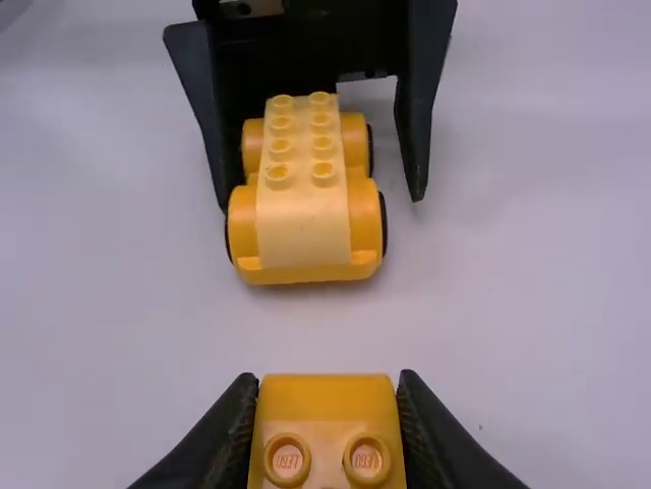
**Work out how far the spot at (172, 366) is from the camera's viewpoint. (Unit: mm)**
141 millimeters

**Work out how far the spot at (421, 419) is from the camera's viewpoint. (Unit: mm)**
70 millimeters

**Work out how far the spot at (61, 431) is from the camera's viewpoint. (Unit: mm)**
128 millimeters

